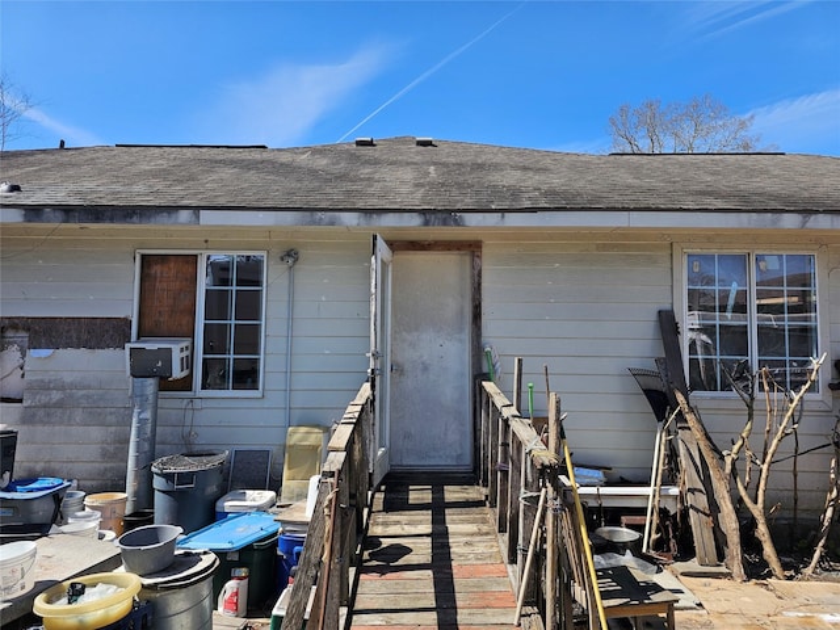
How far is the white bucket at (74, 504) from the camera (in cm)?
468.0
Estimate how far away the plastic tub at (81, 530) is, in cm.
435.5
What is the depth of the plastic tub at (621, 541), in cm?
408.2
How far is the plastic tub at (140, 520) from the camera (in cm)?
477.7
